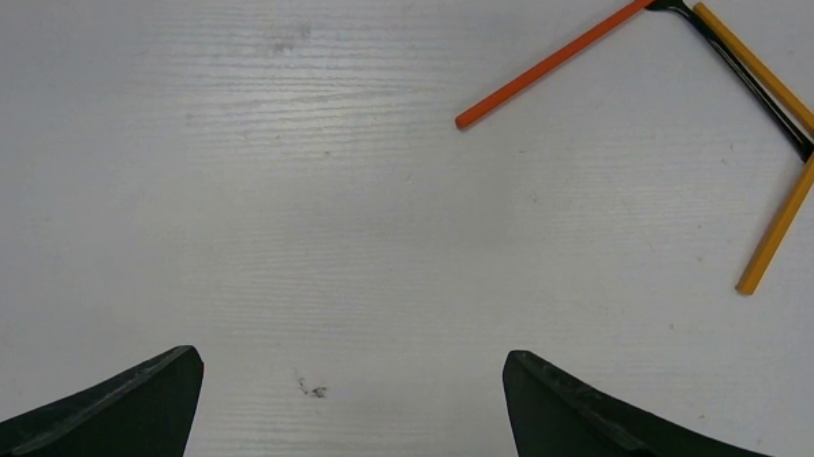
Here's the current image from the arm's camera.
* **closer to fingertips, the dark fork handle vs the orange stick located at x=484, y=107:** The orange stick.
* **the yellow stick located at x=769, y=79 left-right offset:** Right 207 millimetres.
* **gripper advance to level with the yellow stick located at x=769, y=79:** 176 millimetres.
